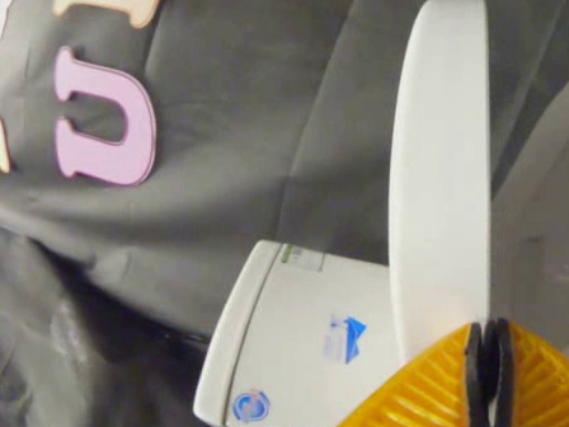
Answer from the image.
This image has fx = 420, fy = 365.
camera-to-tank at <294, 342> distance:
490 mm
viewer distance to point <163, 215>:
892 mm
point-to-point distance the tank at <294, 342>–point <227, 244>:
416 mm
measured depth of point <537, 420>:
77 mm
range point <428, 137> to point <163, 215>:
821 mm
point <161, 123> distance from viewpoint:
805 mm
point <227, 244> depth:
875 mm
